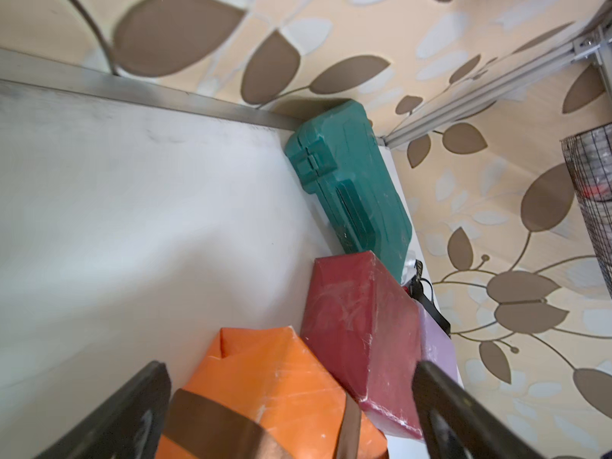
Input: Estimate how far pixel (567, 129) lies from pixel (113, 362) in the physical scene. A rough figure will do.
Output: approximately 83 cm
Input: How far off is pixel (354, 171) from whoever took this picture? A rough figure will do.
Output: approximately 33 cm
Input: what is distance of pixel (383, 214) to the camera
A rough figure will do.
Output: approximately 38 cm
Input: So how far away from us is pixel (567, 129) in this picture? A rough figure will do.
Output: approximately 57 cm
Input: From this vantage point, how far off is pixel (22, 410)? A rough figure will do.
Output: approximately 11 cm
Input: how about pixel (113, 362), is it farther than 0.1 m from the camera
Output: yep
